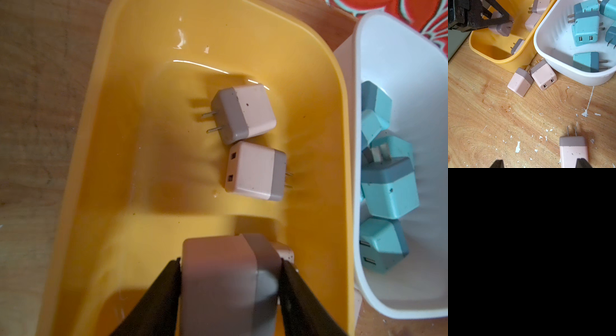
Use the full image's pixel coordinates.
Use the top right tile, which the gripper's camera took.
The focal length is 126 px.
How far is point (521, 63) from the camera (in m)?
0.266
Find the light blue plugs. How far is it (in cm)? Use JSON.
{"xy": [585, 28], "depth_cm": 22.4}
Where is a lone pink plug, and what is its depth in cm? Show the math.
Position in the image: (572, 151)
Opposite edges: (559, 149), (587, 147)
Apparent span = √((587 - 559)² + (149 - 147)²) = 28 px
Physical span ≈ 4.1 cm
Distance = focal length · physical span / apparent span = 126 · 4.1 / 28 = 18.4 cm
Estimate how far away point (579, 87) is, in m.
0.248
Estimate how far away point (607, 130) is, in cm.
20.9
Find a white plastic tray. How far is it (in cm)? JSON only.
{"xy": [557, 49], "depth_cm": 29.0}
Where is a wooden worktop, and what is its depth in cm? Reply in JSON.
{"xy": [480, 111], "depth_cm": 30.2}
